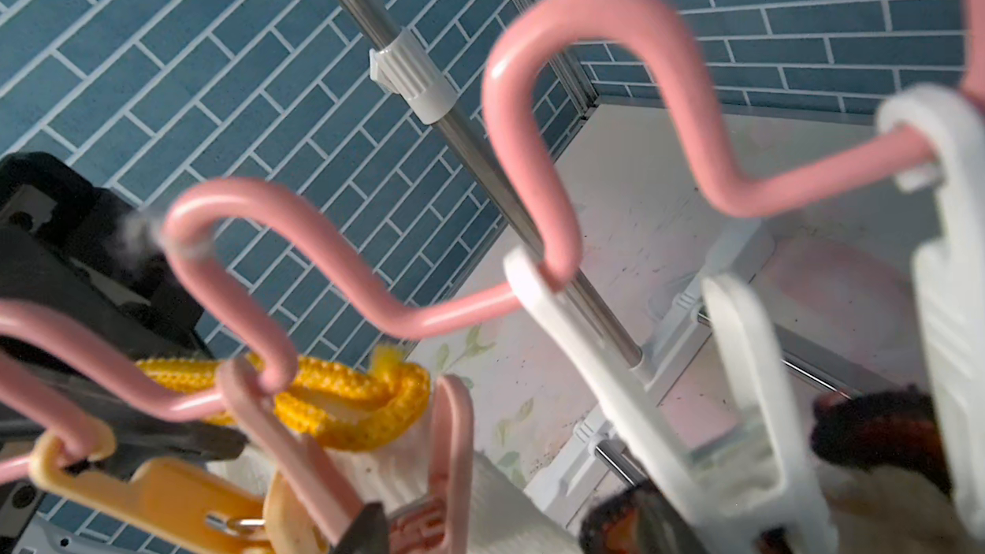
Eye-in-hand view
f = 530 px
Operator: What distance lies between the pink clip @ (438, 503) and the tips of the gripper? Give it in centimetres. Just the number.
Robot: 1.9
